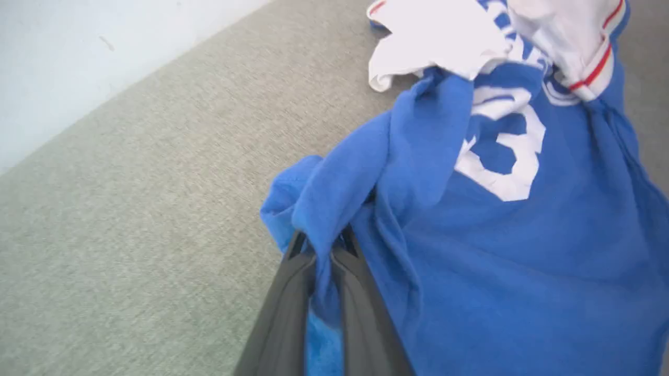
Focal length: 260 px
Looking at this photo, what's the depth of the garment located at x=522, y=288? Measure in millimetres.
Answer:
Maybe 122 millimetres.
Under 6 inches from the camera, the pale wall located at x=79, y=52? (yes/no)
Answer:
No
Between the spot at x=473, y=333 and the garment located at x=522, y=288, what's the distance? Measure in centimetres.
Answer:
I'd say 3.3 centimetres.
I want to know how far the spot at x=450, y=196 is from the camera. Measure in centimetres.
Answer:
It's roughly 14.4 centimetres from the lens.
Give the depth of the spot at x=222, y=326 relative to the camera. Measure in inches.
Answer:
About 5.3 inches from the camera.
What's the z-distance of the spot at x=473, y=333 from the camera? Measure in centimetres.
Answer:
Depth: 11.7 centimetres.
